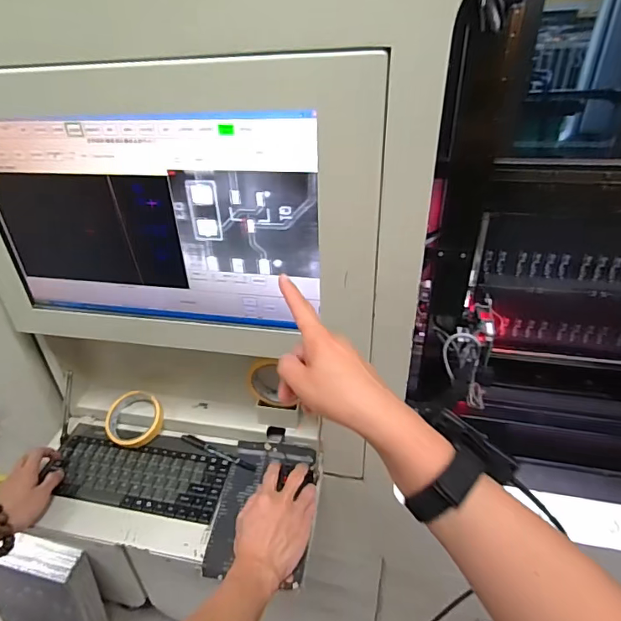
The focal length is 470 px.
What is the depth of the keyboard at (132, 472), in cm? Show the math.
Opposite edges: (59, 450), (225, 483)
Physical size ≈ 26.0 cm
Size in pixels = √((225 − 59)² + (483 − 450)²) = 169 px
Distance from the camera = focal length × physical size ÷ size in pixels = 470 × 26.0 ÷ 169 = 72.3 cm
